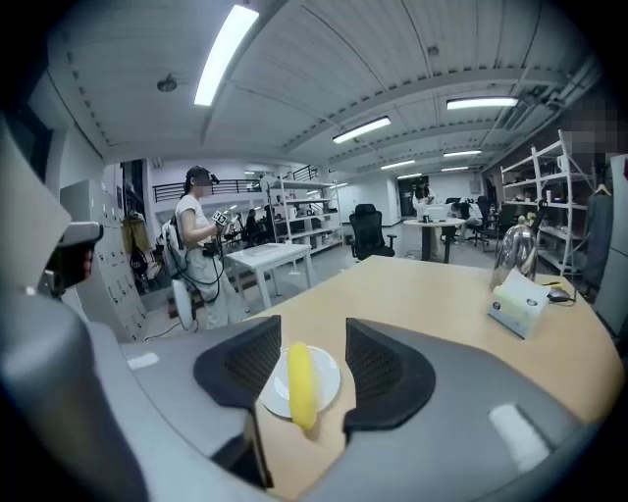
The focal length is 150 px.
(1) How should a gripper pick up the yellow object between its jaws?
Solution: Close the jaws gently around its middle and lift slowly, so it isn't squashed or dropped.
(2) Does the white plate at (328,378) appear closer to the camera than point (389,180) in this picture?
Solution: Yes
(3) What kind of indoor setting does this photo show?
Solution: A workshop-like office or lab
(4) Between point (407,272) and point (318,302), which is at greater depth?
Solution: Point (407,272)
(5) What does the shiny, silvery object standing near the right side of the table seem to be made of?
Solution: Metal or shiny glass
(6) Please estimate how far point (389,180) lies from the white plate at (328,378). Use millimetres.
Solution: Around 5863 mm
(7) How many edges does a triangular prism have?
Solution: Nine
